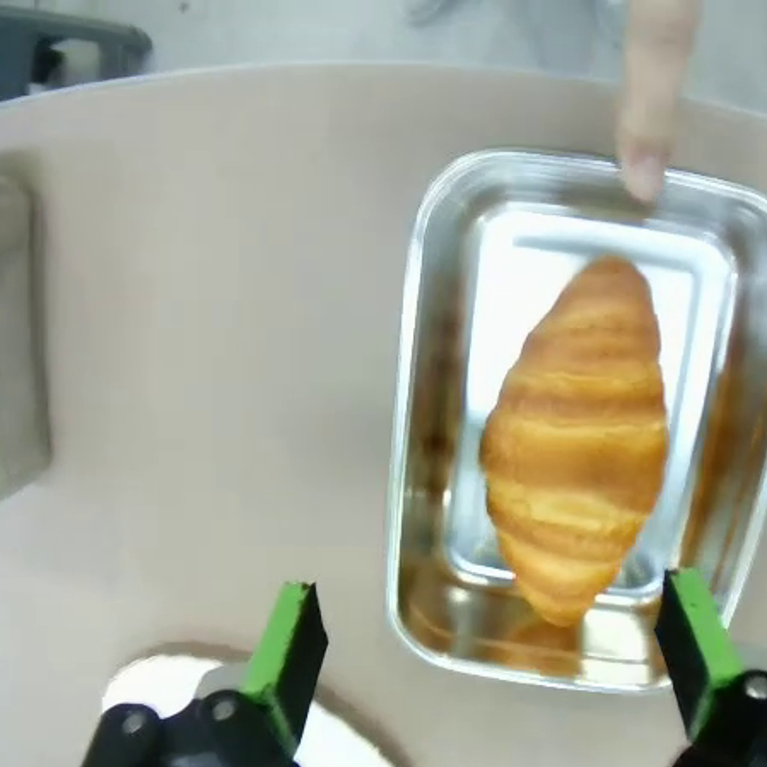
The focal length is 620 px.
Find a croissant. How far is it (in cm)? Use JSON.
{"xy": [573, 443], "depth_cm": 20.4}
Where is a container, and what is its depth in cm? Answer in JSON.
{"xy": [513, 221], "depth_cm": 22.4}
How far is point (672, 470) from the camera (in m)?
0.246
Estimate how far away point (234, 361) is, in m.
0.263
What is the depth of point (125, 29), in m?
0.972
